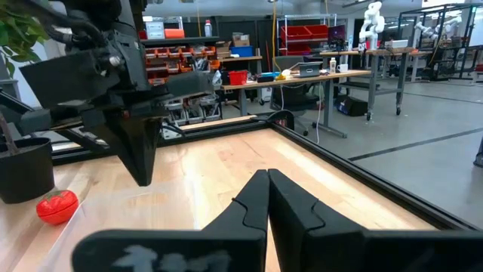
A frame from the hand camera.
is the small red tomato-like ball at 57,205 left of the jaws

Yep

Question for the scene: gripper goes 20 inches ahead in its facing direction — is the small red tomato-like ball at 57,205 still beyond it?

Nope

